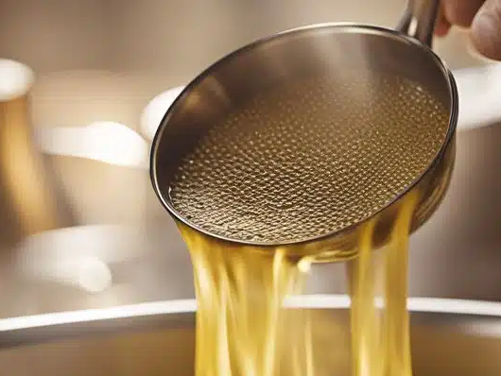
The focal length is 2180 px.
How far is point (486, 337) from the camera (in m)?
0.734
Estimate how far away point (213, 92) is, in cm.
65.7
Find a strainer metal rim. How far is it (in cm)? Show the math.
Pixel: (262, 42)
Edge pixels: (149, 176), (453, 77)
Apparent span = sqrt((453 - 149)^2 + (176 - 77)^2) = 320 px
True span: about 9.3 cm
Depth = focal length * true span / apparent span = 2180 * 9.3 / 320 = 63.4 cm
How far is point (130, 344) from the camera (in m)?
0.735
